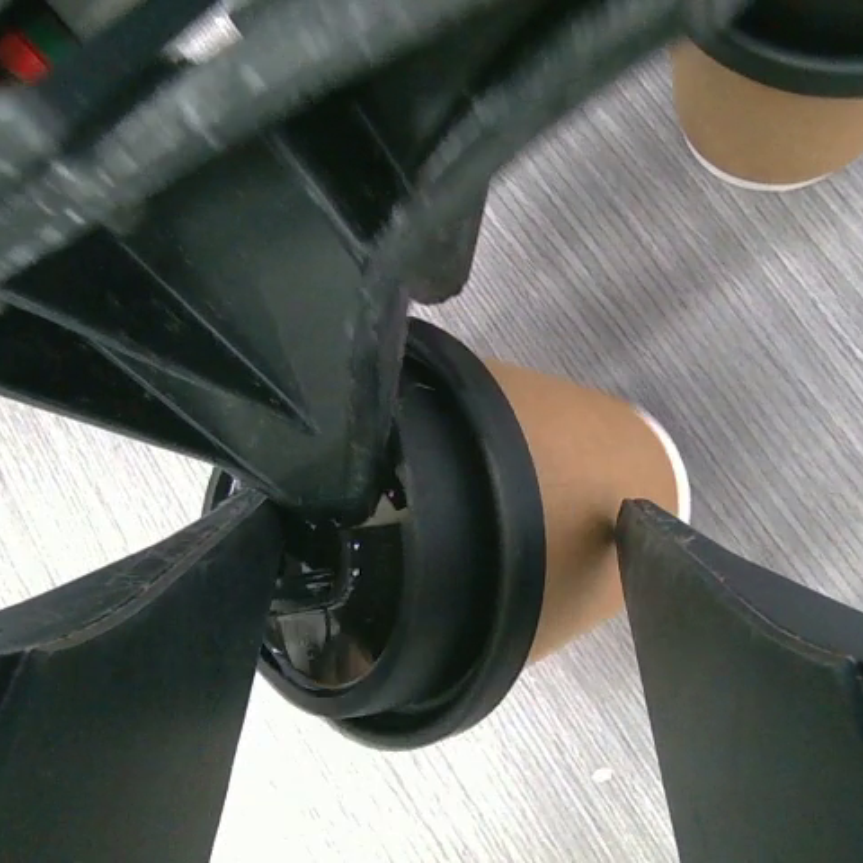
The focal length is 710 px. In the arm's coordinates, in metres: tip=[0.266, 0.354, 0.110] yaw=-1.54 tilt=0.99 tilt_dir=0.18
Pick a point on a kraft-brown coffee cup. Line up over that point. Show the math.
Kraft-brown coffee cup: at (763, 135)
Going straight down, the gripper lands at: (446, 515)
Offset right in the image ≈ 0.074 m
Offset up in the image ≈ 0.097 m
Image right, in the arm's axes = (cos(yaw), sin(yaw)) = (cos(-1.54), sin(-1.54)) = (0.031, -1.000)
Image up, in the arm's axes = (-sin(yaw), cos(yaw)) = (1.000, 0.031)
Move = offset right · image right + offset up · image up = 0.074 · (0.031, -1.000) + 0.097 · (1.000, 0.031) = (0.099, -0.071) m
New position = tip + move = (0.266, 0.354) + (0.099, -0.071) = (0.365, 0.283) m
Length of the move = √(0.099² + (-0.071)²) = 0.122 m
Lined up before moving (within 0.02 m)? 0.122 ≥ 0.02, so no
